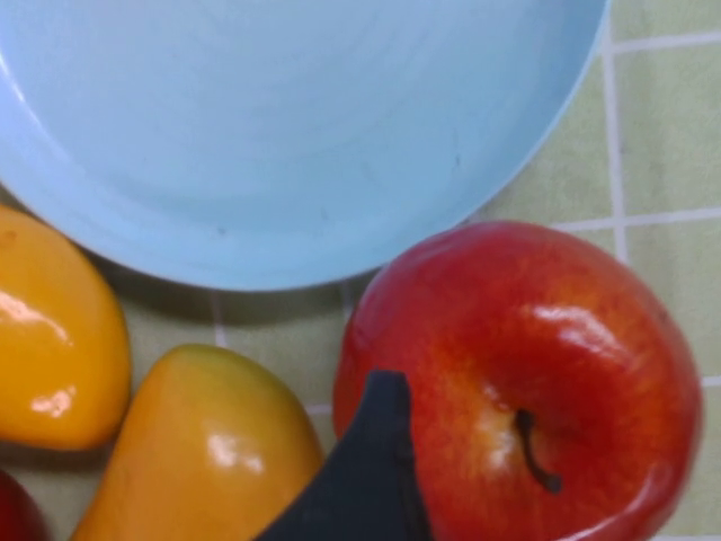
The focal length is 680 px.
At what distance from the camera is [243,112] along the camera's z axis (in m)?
0.202

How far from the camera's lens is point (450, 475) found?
0.421ft

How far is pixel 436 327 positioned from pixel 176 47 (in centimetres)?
12.6

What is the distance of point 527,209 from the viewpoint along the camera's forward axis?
0.668ft

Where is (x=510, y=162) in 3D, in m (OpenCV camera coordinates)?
(0.042, -0.034, 0.187)

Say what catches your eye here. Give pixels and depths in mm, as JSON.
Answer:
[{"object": "light blue plate", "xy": [305, 124], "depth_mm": 201}, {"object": "mango", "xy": [197, 450], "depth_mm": 158}]

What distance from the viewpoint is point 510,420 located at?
131mm

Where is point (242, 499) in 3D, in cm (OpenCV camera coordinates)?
(-2.6, 4.9, 15.6)

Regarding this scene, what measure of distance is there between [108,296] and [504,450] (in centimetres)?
11.4

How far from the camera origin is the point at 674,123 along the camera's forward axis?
0.198 metres

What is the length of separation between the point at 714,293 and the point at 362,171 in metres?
0.109

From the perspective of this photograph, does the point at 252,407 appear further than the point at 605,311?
Yes

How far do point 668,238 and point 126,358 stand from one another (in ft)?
0.517

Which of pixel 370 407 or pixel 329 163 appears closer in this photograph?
pixel 370 407

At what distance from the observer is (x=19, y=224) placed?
0.183 meters

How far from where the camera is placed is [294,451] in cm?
16.7

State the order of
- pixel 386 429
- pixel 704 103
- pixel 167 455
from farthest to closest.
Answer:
pixel 704 103 → pixel 167 455 → pixel 386 429

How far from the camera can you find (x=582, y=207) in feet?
0.664
